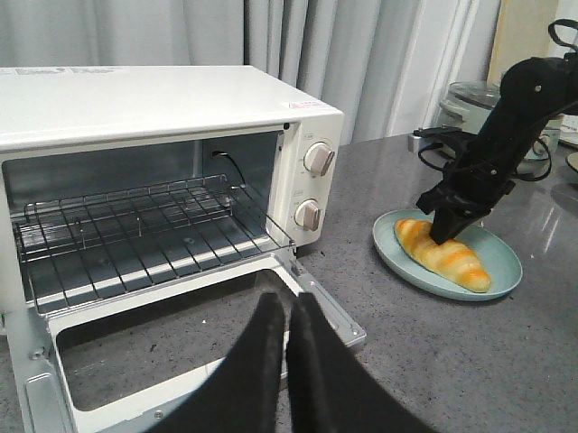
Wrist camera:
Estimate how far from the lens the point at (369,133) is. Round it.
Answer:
101 centimeters.
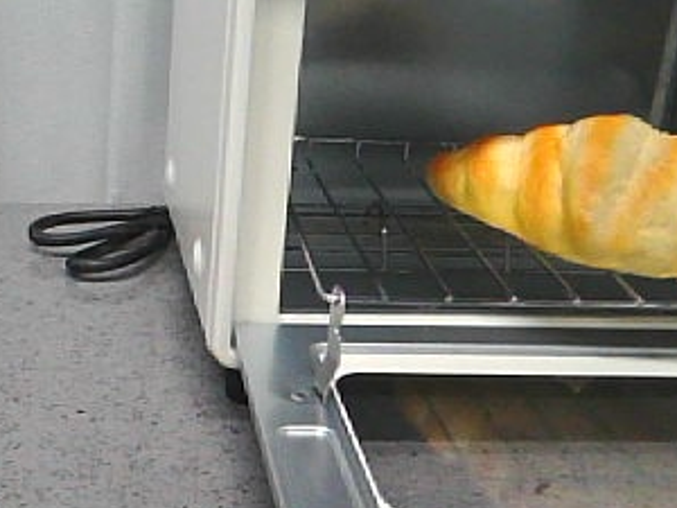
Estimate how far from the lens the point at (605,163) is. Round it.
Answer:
43 centimeters.
